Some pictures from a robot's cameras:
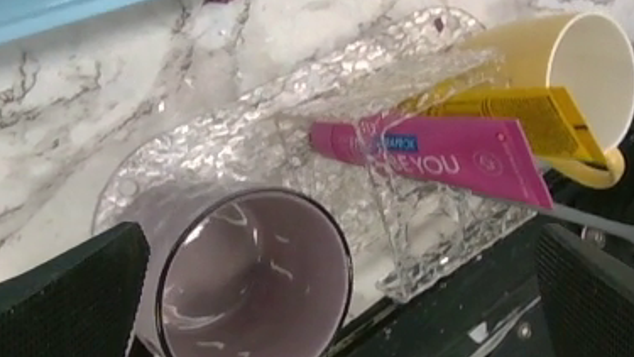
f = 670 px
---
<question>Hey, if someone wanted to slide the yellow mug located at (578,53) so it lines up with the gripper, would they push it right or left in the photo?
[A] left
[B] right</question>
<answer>A</answer>
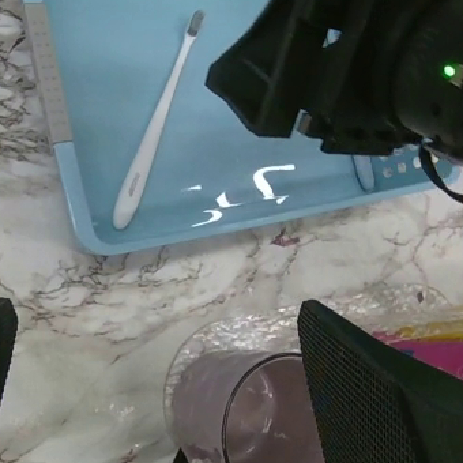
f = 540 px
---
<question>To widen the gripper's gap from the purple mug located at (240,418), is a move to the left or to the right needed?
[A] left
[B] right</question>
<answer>A</answer>
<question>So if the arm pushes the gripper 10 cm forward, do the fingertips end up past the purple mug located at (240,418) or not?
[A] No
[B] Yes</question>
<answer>B</answer>
